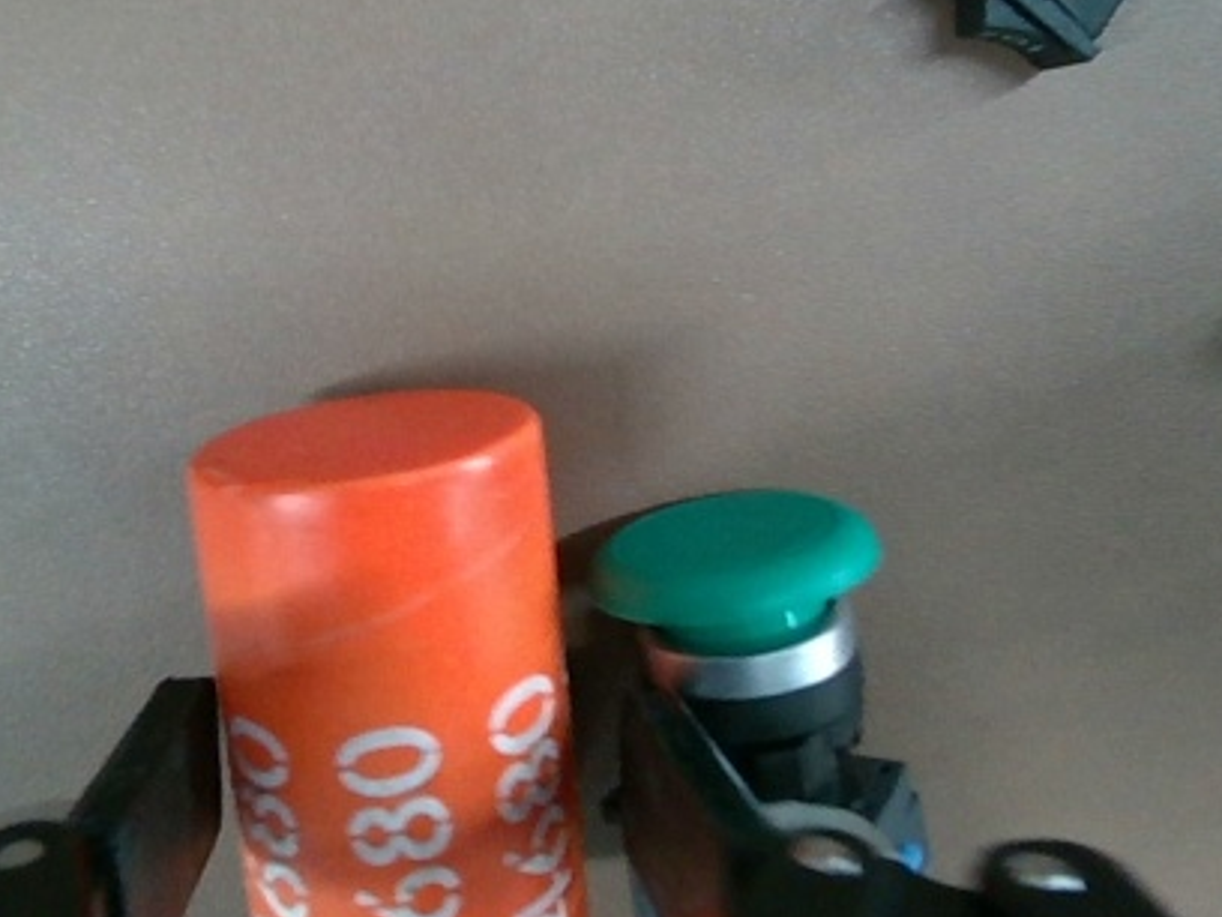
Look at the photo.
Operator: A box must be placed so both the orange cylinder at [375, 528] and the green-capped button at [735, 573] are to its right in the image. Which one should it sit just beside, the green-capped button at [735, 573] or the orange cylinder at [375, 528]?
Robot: the orange cylinder
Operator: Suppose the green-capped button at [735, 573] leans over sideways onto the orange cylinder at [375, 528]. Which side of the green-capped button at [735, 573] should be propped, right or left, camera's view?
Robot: left
